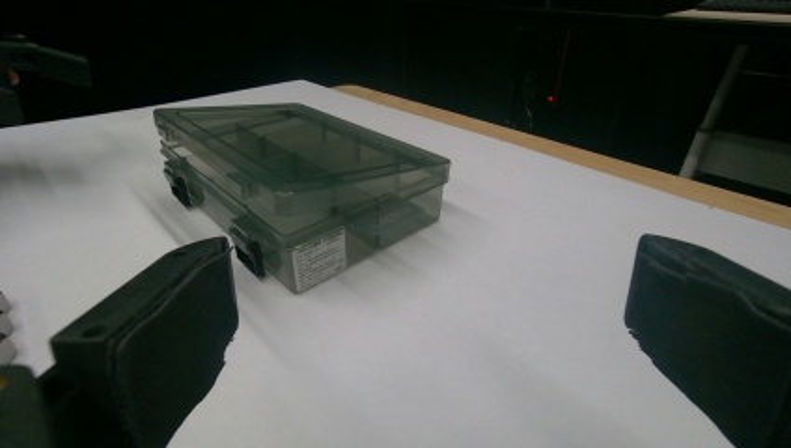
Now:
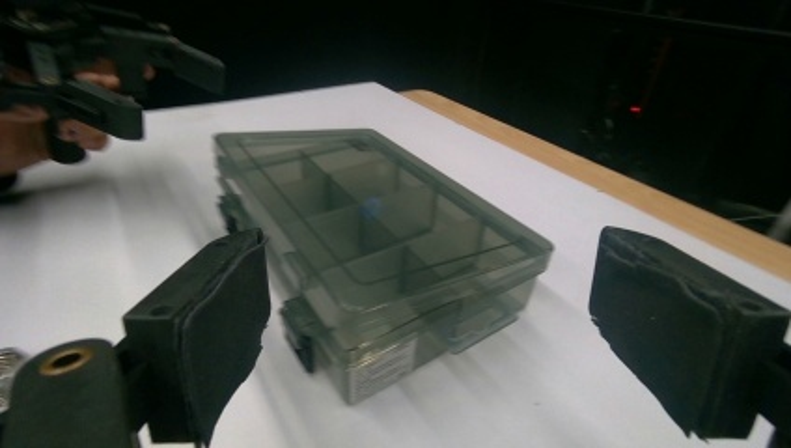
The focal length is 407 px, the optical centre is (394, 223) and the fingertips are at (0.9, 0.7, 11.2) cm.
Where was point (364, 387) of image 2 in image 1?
[306, 275]
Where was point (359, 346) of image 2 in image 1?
[296, 232]
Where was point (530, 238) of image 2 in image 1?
[431, 157]
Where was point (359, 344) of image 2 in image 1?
[296, 230]
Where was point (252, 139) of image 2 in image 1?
[190, 112]
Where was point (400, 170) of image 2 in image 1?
[326, 131]
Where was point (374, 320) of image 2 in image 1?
[305, 205]
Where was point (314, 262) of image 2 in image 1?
[253, 172]
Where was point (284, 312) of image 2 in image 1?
[233, 229]
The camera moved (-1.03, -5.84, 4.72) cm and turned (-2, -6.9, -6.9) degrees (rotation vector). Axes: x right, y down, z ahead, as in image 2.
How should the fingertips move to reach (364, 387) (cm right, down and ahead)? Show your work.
Match in image 1: (306, 275)
Lens distortion: small
Without the rotation = (306, 275) rotated by (2, 6.9, 6.9) degrees = (352, 252)
Parallax in y = 252 - 387 = -135 px
Pixels from centre = 252 - 223 = 29 px
Depth = (focal length × move down - pixels from centre × move ahead) / parallax = (407 × (-5.84) - 29 × 4.72) / (-135) = (-2376.88 - 136.88) / (-135) = -2513.76 / (-135) = 18.6 cm
Right of the camera = (x - centre x) × depth / focal length = (364 - 394) × 18.6 / 407 = -1.4 cm
Down from the camera = (y - centre y) × depth / focal length = (387 - 223) × 18.6 / 407 = 7.5 cm
From the fingertips = (right, down, depth) - fingertips = (-1.4, 7.5, 18.6) - (0.9, 0.7, 11.2) = (-2.3, 6.8, 7.4) cm
Between the fingers? no
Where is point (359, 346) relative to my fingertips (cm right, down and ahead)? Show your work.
Match in image 1: (296, 232)
Lens distortion: small
Without the rotation = (296, 232) rotated by (2, 6.9, 6.9) degrees = (347, 209)
Parallax in y = 209 - 346 = -137 px
Pixels from centre = 209 - 223 = -14 px
Depth = (focal length × move down - pixels from centre × move ahead) / parallax = (407 × (-5.84) - (-14) × 4.72) / (-137) = (-2376.88 - (-66.08)) / (-137) = -2310.8 / (-137) = 16.9 cm
Right of the camera = (x - centre x) × depth / focal length = (359 - 394) × 16.9 / 407 = -1.5 cm
Down from the camera = (y - centre y) × depth / focal length = (346 - 223) × 16.9 / 407 = 5.1 cm
From the fingertips = (right, down, depth) - fingertips = (-1.5, 5.1, 16.9) - (0.9, 0.7, 11.2) = (-2.4, 4.4, 5.7) cm
Between the fingers? no
